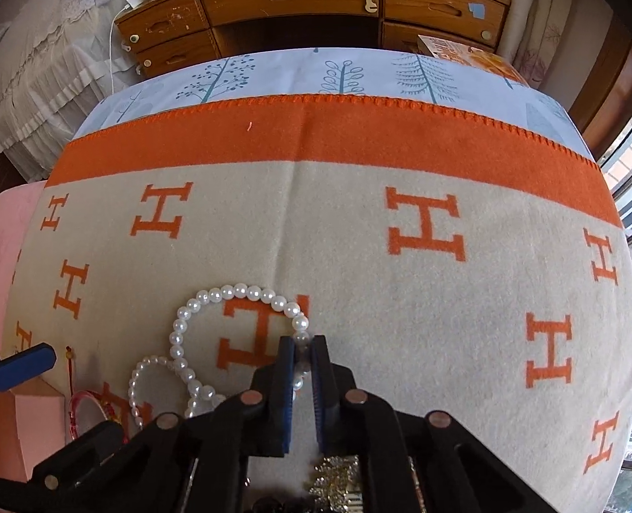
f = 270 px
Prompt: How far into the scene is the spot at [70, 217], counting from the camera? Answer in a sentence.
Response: From where the picture was taken, the spot at [70, 217] is about 0.181 m away.

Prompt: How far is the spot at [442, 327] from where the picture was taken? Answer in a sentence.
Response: From the lens, the spot at [442, 327] is about 0.126 m away.

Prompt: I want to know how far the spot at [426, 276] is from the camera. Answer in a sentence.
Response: The range from the camera to the spot at [426, 276] is 0.137 m.

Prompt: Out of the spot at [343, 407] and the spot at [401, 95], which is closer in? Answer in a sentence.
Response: Of the spot at [343, 407] and the spot at [401, 95], the lower depth value goes to the spot at [343, 407].

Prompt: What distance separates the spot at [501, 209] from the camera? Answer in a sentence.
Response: The camera sees the spot at [501, 209] at a depth of 0.148 m.

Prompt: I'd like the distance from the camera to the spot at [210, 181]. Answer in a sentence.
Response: In this image, the depth of the spot at [210, 181] is roughly 0.171 m.

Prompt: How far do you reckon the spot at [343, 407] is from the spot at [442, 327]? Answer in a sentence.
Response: The spot at [343, 407] and the spot at [442, 327] are 0.077 m apart.

